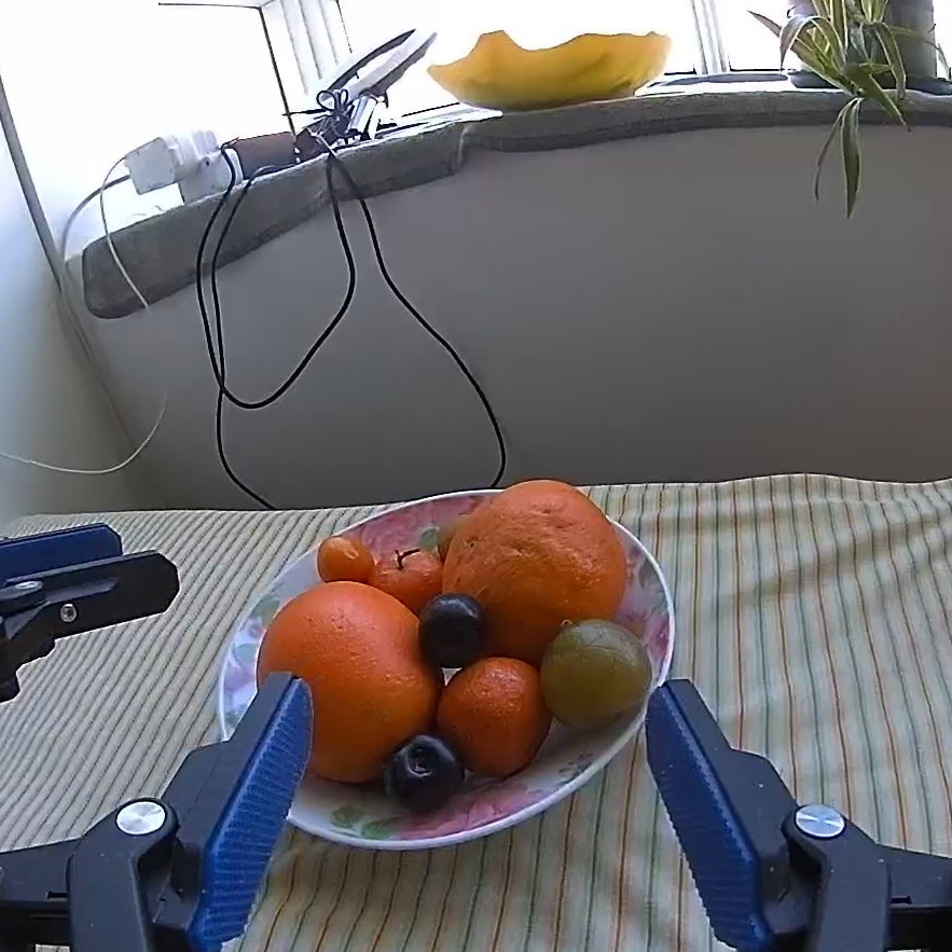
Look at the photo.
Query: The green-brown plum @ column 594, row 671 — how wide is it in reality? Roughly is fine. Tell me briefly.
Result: The green-brown plum @ column 594, row 671: about 3 cm.
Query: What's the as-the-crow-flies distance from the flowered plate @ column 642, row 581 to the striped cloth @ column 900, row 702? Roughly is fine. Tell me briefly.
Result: Somewhere around 11 cm.
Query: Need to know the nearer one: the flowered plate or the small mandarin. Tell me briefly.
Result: The small mandarin, by the look of it.
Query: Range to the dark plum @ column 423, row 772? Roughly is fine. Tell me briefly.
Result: Close to 18 cm.
